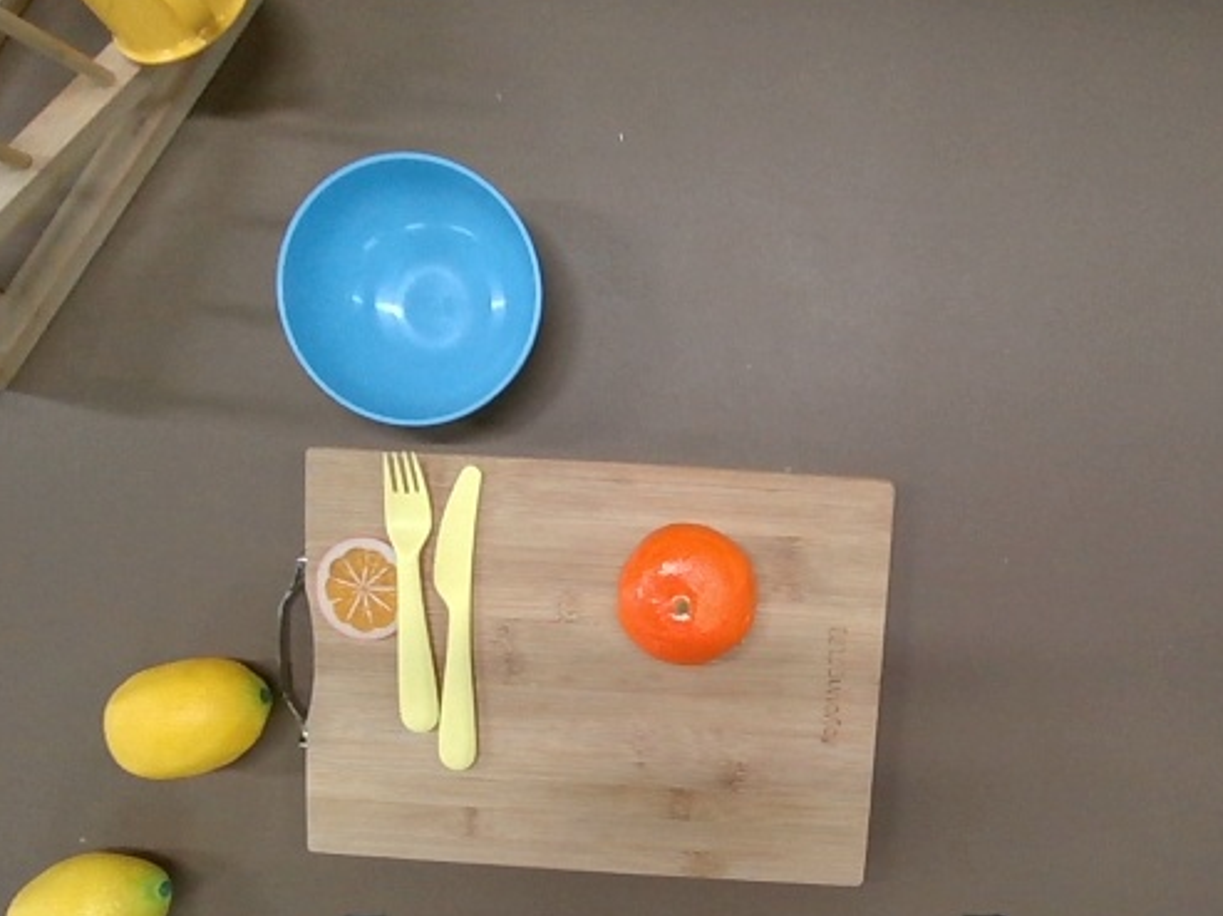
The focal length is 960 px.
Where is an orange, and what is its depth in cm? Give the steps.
Location: (690, 589)
Endpoints: (687, 525), (687, 664)
Size in the image = 664 - 525 = 139 px
Physical size ≈ 7.2 cm
Distance from the camera = focal length * physical size / size in the image = 960 * 7.2 / 139 = 49.7 cm
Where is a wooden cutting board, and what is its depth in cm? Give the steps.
Location: (623, 763)
Endpoints: (315, 650), (880, 683)
Size in the image = sqrt((880 - 315)^2 + (683 - 650)^2) = 566 px
Physical size ≈ 32.4 cm
Distance from the camera = focal length * physical size / size in the image = 960 * 32.4 / 566 = 55.0 cm
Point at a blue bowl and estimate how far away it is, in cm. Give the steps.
Location: (410, 264)
Endpoints: (313, 193), (504, 384)
Size in the image = sqrt((504 - 313)^2 + (384 - 193)^2) = 270 px
Physical size ≈ 13.2 cm
Distance from the camera = focal length * physical size / size in the image = 960 * 13.2 / 270 = 46.9 cm
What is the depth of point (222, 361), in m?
0.540
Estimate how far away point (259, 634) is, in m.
0.558
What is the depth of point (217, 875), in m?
0.575
